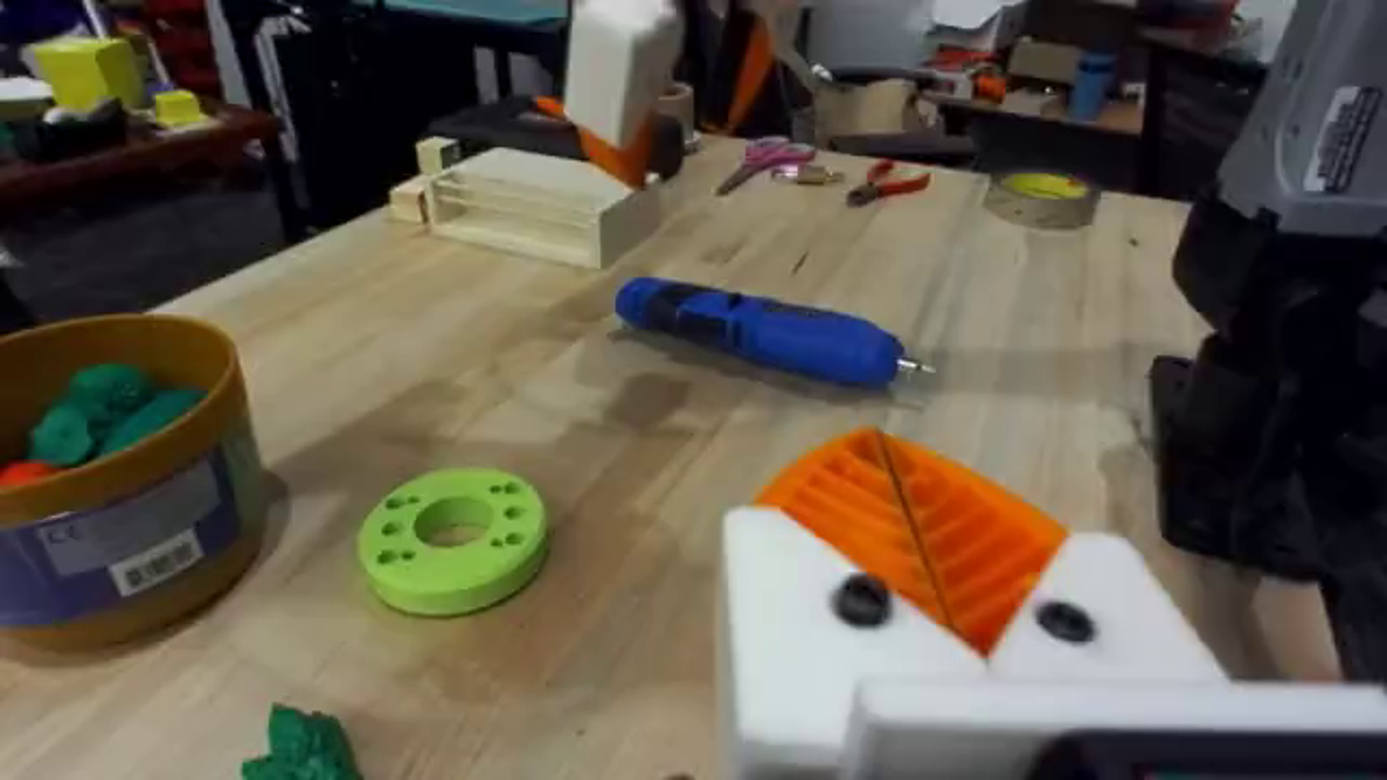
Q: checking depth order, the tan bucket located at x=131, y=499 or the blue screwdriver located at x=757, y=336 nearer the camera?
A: the tan bucket
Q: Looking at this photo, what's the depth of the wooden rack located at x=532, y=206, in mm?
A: approximately 698 millimeters
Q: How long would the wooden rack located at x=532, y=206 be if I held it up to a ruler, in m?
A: approximately 0.216 meters
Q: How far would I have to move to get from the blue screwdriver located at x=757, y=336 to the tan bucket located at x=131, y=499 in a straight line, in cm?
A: approximately 35.0 centimeters
